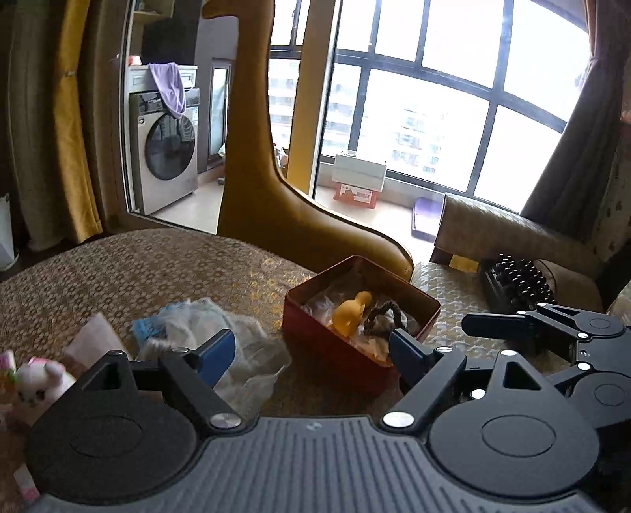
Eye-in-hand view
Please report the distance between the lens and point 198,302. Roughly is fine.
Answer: 16 inches
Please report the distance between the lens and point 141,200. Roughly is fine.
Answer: 64 inches
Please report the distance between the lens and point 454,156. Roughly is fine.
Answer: 85 inches
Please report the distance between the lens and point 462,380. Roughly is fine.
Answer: 3 inches
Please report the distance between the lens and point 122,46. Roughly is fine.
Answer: 37 inches
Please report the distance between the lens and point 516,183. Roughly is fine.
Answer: 80 inches
